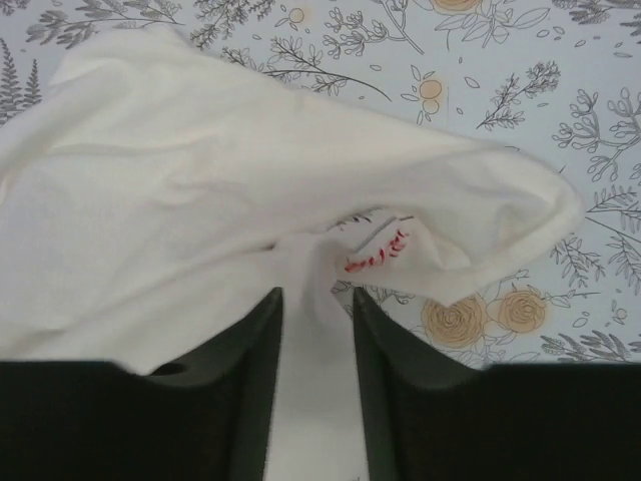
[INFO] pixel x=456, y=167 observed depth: 8.4 inches
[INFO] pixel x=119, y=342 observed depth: 9.0 inches
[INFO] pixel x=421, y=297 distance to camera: 9.6 inches
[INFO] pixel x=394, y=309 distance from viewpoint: 9.7 inches
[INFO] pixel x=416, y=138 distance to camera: 8.6 inches
